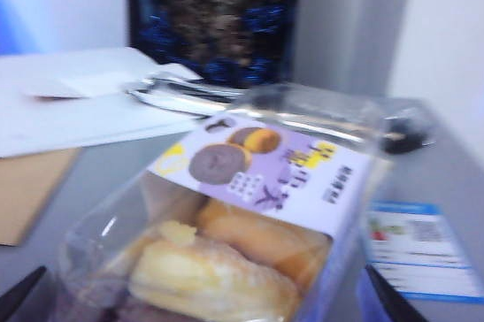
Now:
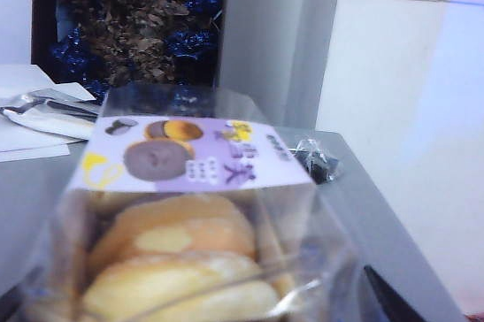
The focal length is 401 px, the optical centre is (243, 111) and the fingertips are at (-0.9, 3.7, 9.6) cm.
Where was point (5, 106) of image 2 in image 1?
[133, 89]
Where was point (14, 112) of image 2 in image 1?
[143, 94]
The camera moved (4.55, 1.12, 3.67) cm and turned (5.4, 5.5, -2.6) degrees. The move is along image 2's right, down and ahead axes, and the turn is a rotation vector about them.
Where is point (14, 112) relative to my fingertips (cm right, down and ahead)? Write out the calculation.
Same point in image 1: (143, 94)
Lens distortion: small
Corrected for the turn = (143, 94) rotated by (-5.4, -5.5, 2.6) degrees = (101, 126)
Parallax in x = 101 - 14 = 87 px
Pixels from centre = 101 - 243 = -142 px
Depth = (focal length * move right - pixels from centre * move ahead) / parallax = (401 * 4.55 - (-142) * 3.67) / 87 = (1824.55 - (-521.14)) / 87 = 2345.69 / 87 = 27.0 cm
Right of the camera ~ -15.3 cm
Down from the camera ~ 0.1 cm
Offset = (right, down, depth) - fingertips = (-15.3, 0.1, 27.0) - (-0.9, 3.7, 9.6) = (-14.4, -3.6, 17.4) cm
Would closing now pinch that exact spot? no
